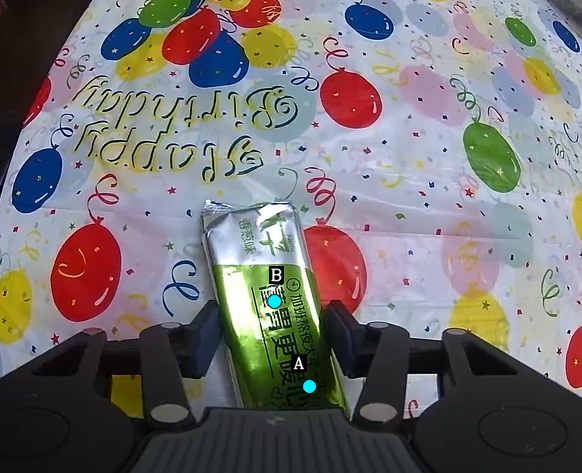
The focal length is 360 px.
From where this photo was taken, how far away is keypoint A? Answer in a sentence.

That's 13.7 centimeters.

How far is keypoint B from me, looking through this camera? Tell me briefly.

14.4 centimeters, roughly.

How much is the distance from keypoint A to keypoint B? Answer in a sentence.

It's about 3.8 centimeters.

